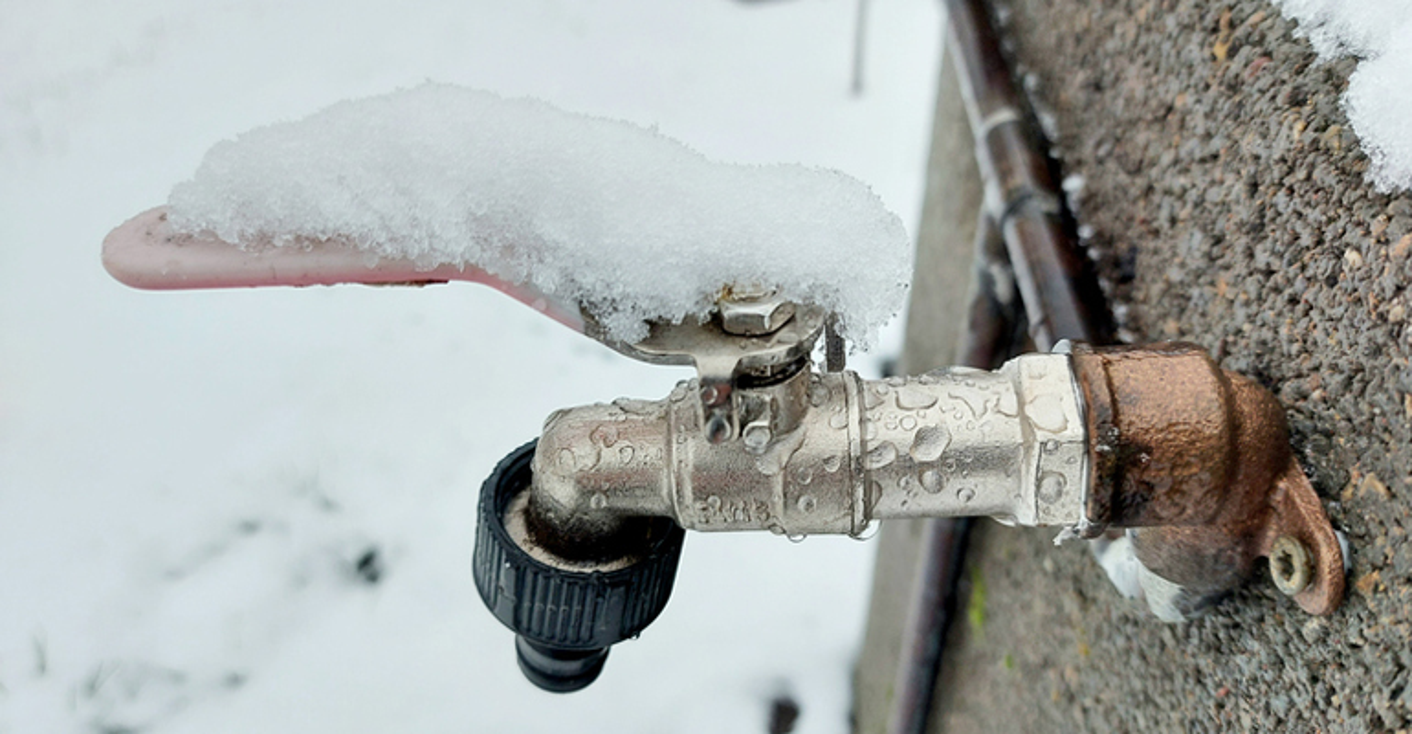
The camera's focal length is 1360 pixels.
**Checking: how far is the rusty brass elbow located at 1203,476 from my camera right now, in inches? Answer in JSON.**
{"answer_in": 8.1}

**Checking: how far is the spot at pixel 752,483 from my camera right now, in inches? Answer in JSON.**
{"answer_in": 8.3}

**Checking: how far is the ridged black plastic coupling located at 563,595 from my camera right now, in inches? Answer in JSON.**
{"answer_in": 8.8}

**Checking: how far is the spot at pixel 1112,301 from my camera right now, in inches? Answer in JSON.**
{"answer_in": 11.3}

